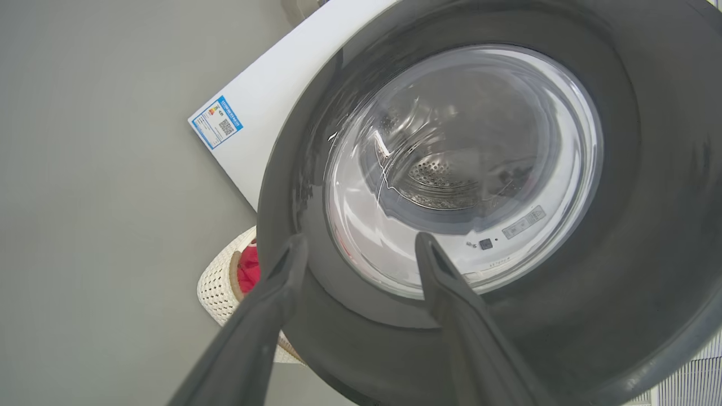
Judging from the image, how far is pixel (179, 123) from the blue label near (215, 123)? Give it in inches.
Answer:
Measured in 3D, the distance from pixel (179, 123) to the blue label near (215, 123) is 2.8 in.
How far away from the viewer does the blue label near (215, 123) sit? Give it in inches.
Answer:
Relative to the camera, the blue label near (215, 123) sits at a depth of 21.1 in.
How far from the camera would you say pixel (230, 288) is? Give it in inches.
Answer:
Measured from the camera, pixel (230, 288) is 19.4 in away.
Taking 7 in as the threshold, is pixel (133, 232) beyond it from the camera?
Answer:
yes
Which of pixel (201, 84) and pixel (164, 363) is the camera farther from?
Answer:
Comparing pixel (164, 363) and pixel (201, 84), the more distant object is pixel (201, 84).
